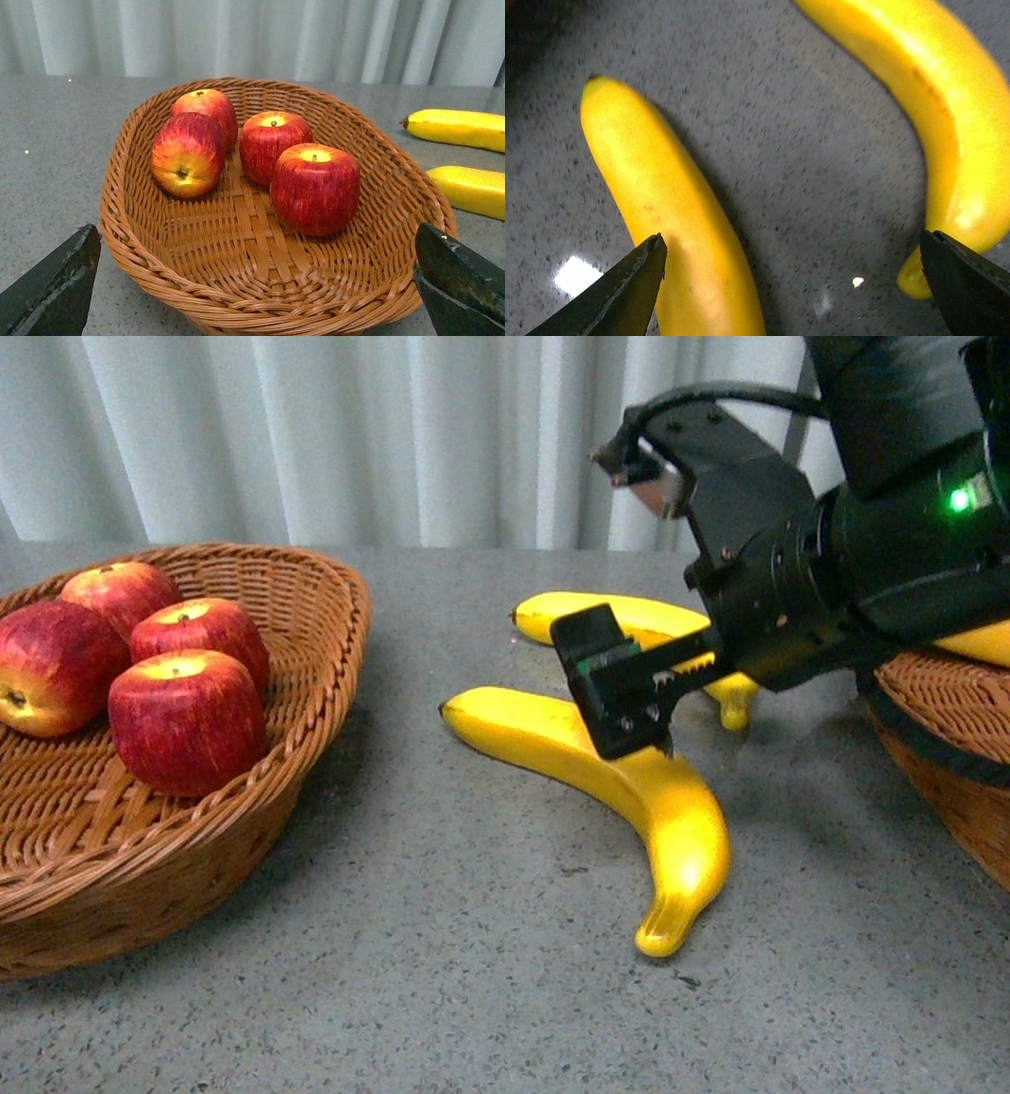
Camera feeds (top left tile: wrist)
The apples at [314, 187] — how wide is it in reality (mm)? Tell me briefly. Maybe 67 millimeters.
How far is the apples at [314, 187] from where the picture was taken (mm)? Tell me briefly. 271 millimeters, roughly.
